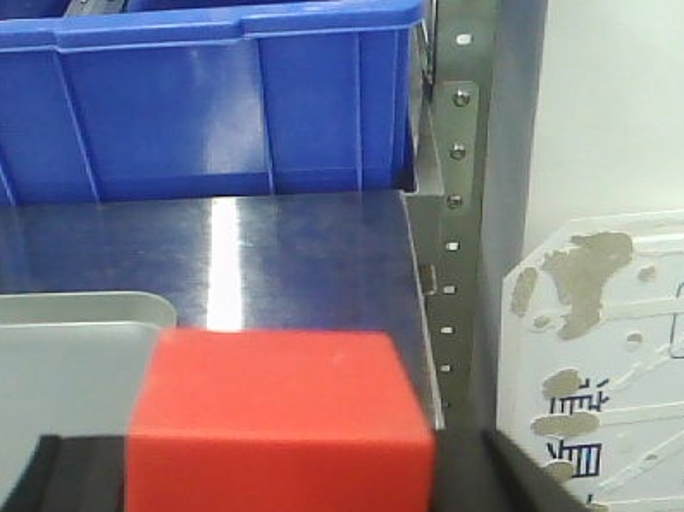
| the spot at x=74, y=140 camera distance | 59.6 centimeters. |
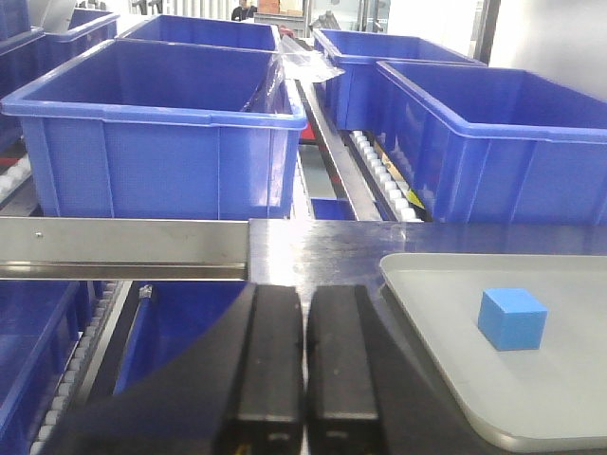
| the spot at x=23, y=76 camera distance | 85.8 centimeters. |
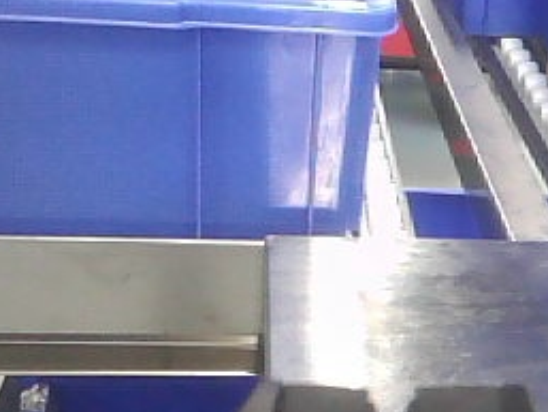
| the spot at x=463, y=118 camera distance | 80.2 centimeters. |
